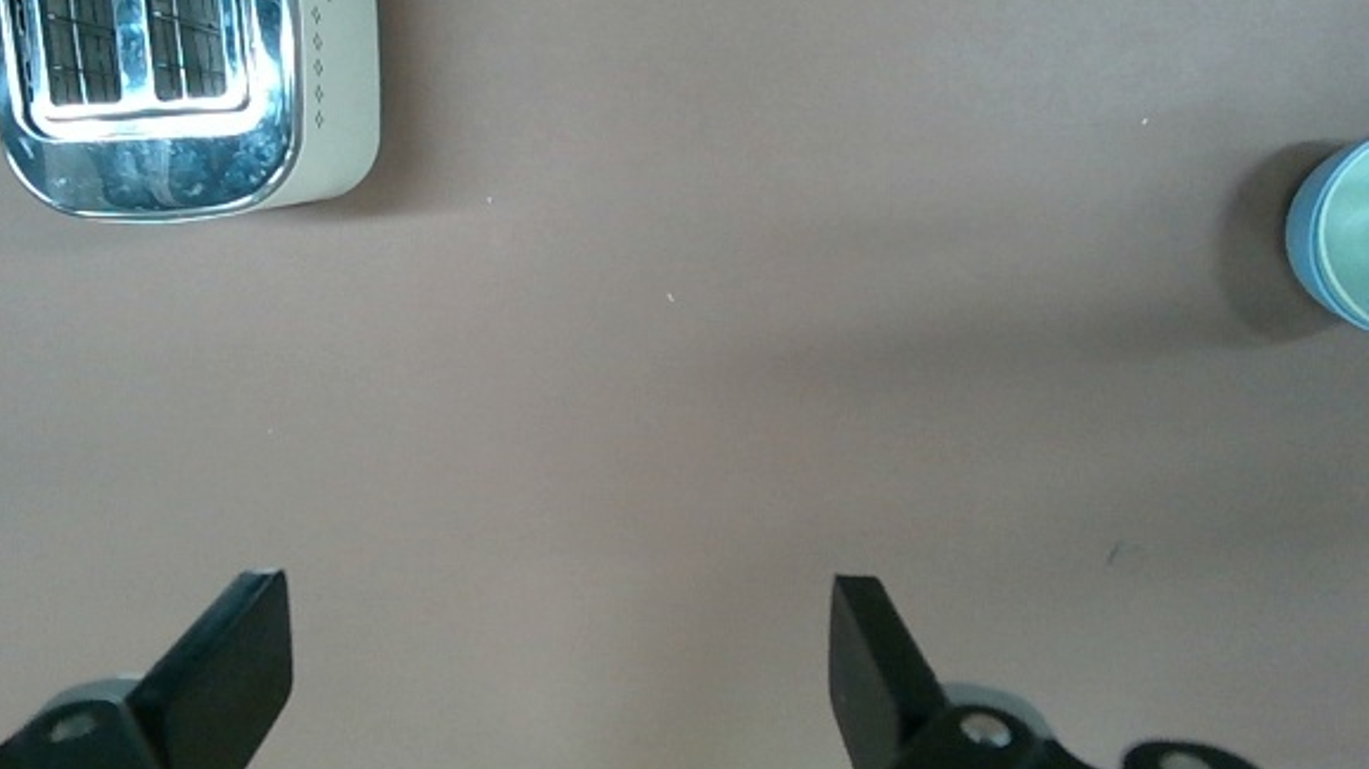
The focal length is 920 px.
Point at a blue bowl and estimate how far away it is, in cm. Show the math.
Location: (1329, 212)
Opposite edges: (1327, 160), (1327, 307)
Size in pixels = 307 - 160 = 147 px
Physical size ≈ 9.2 cm
Depth = focal length · physical size / size in pixels = 920 · 9.2 / 147 = 57.6 cm
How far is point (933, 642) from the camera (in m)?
0.664
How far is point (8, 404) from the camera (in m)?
0.644
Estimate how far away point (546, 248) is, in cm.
62.6
